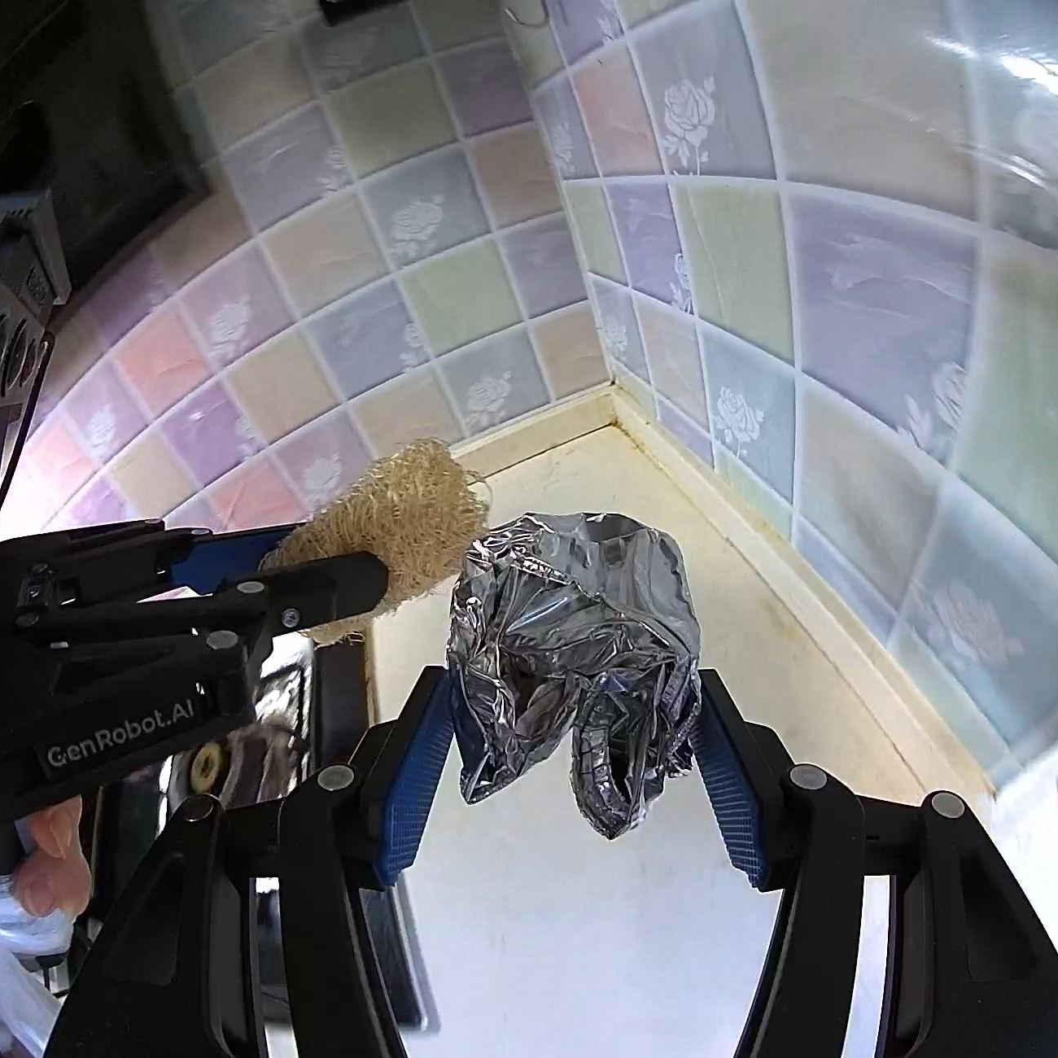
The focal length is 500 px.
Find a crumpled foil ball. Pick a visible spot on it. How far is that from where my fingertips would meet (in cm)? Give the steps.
Where the fingertips would meet: at (572, 693), depth ≈ 12.9 cm
Crumpled foil ball: at (573, 636), depth ≈ 9.1 cm
Forward = object depth - fingertip depth = 9.1 - 12.9 = -3.8 cm
Right of the fingertips ≈ 0.0 cm
Down from the fingertips ≈ -2.2 cm
Straight-line distance = √(forward² + right² + down²) = √((-3.8)² + 0.0² + (-2.2)²) = 4.4 cm
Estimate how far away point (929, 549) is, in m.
0.178
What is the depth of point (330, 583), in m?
0.120
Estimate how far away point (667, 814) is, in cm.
24.1
